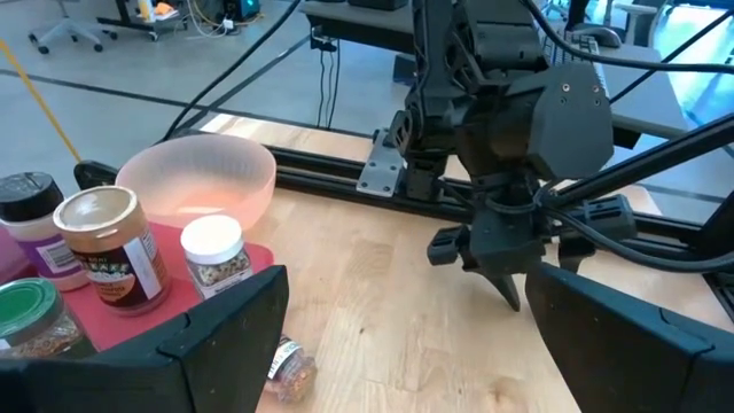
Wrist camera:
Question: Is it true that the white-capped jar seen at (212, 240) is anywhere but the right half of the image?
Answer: yes

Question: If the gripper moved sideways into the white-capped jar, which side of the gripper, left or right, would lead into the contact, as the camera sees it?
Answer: left

